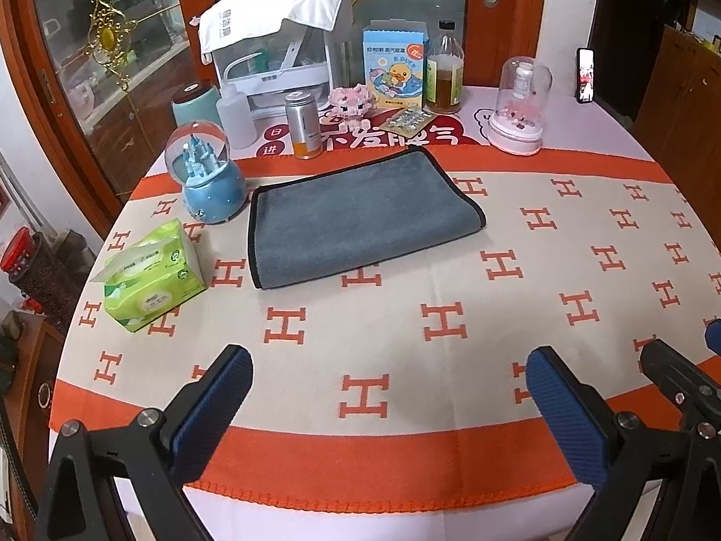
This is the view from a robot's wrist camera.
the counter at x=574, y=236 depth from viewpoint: 16.4 in
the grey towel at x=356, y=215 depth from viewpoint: 17.1 in
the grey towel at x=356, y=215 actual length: 11.7 in
